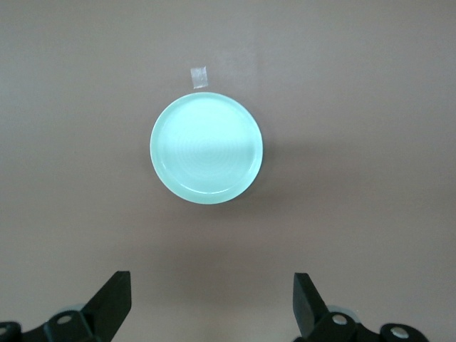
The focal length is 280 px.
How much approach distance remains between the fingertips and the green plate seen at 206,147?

~12.1 in

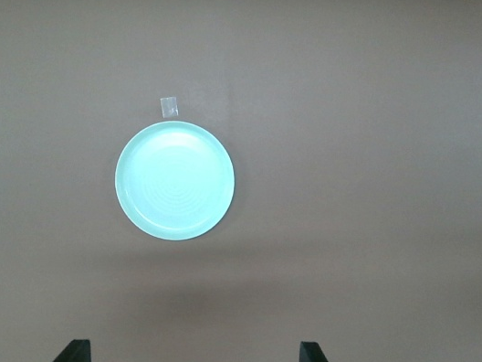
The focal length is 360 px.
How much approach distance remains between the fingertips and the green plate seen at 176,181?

~16.1 in

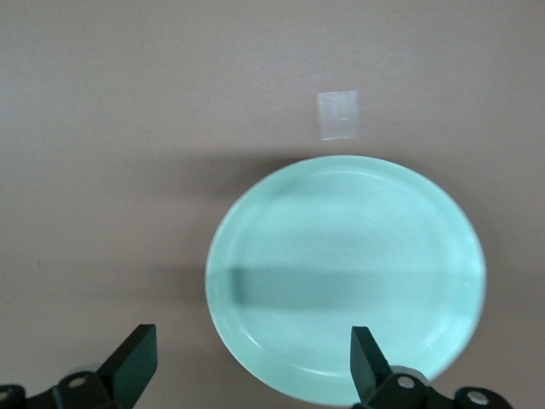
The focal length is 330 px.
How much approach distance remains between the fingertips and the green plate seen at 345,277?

~2.9 in

